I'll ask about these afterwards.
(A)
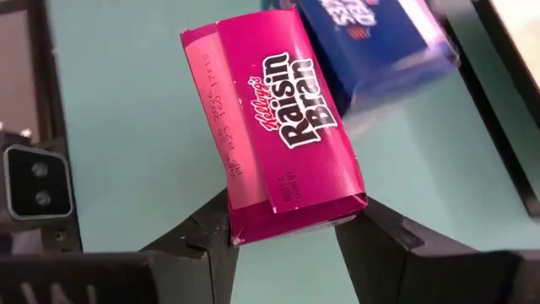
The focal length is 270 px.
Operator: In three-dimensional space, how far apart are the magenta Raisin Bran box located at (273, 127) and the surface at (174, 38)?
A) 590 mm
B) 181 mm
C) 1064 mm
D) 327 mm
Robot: B) 181 mm
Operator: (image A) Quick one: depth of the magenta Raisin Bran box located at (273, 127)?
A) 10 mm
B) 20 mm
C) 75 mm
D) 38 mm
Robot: C) 75 mm
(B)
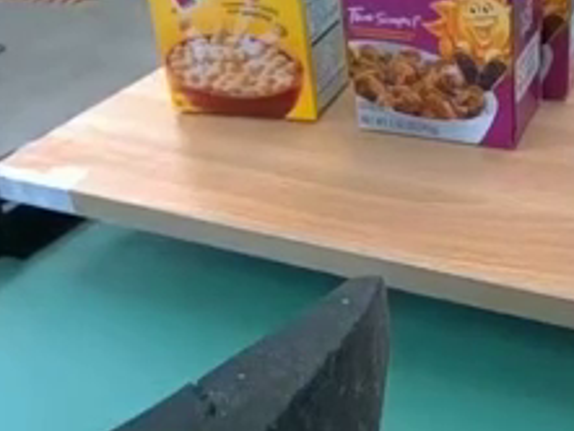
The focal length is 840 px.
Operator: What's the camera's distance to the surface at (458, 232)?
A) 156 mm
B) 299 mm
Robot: B) 299 mm
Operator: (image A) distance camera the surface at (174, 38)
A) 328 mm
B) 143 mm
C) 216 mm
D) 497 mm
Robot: C) 216 mm
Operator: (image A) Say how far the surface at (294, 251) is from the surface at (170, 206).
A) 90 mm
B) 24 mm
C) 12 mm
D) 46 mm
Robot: A) 90 mm
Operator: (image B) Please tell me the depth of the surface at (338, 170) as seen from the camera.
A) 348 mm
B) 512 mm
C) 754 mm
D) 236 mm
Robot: A) 348 mm
